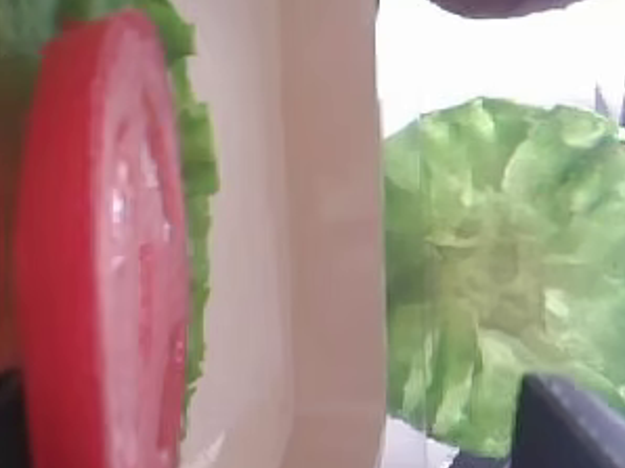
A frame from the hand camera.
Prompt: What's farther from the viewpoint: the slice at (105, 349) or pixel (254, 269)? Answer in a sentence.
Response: Pixel (254, 269) is deeper.

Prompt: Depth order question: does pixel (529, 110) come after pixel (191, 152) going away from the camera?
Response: yes

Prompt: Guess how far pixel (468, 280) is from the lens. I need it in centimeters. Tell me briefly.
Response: 31.9 centimetres or so.

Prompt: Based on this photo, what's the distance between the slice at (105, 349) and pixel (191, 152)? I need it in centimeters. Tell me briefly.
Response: About 8.9 centimetres apart.

